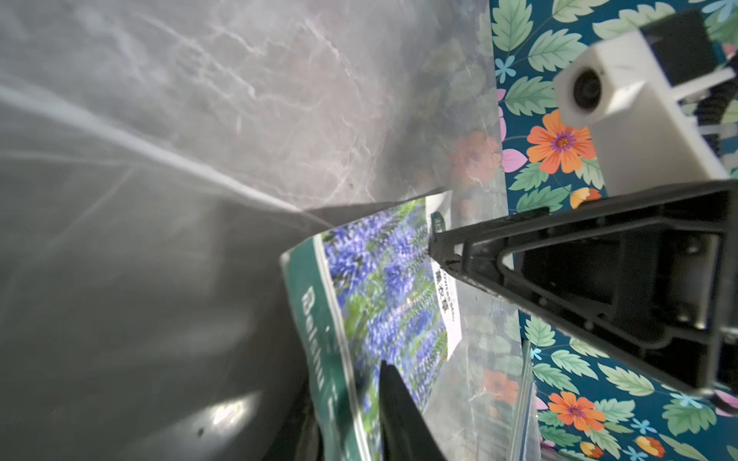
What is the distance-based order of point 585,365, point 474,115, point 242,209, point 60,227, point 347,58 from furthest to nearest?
point 585,365 → point 474,115 → point 347,58 → point 242,209 → point 60,227

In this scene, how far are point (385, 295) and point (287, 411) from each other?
0.178 feet

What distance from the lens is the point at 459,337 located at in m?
0.20

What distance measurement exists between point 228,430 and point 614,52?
0.613ft

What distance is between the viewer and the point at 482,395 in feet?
0.86

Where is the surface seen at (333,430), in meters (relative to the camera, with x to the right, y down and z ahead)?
(-0.006, 0.048, 0.067)

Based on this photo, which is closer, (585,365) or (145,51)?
(145,51)

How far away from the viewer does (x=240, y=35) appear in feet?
0.25

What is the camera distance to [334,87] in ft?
0.35

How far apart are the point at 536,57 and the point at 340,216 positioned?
16.54 inches

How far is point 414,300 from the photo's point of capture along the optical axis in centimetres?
14.0

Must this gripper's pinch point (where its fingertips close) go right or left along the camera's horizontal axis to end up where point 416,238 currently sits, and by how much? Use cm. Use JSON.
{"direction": "right", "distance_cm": 3.4}

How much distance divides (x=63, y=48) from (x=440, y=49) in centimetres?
21.1

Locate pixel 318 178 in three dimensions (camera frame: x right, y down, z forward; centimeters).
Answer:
(-1.5, -1.9, 10.0)

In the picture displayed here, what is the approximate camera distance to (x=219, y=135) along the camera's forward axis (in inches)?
2.85

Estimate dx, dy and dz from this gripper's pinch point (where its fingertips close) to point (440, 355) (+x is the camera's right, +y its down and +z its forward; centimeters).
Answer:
(5.3, 2.4, 6.9)

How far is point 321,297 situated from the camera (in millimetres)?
82

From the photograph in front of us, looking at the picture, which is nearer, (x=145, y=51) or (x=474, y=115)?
(x=145, y=51)

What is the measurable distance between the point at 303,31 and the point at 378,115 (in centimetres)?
4.8

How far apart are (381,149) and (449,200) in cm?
9.1

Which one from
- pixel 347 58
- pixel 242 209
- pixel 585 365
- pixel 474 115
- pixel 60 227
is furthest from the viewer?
pixel 585 365

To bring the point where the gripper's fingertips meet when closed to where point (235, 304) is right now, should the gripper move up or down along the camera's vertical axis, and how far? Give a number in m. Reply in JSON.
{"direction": "up", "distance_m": 0.031}

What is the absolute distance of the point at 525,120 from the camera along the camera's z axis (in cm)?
39.1

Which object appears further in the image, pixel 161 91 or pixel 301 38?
pixel 301 38

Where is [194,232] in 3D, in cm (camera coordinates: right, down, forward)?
(-4.2, 0.0, 6.7)

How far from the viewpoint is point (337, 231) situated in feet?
0.30

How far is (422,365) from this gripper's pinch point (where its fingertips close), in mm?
60
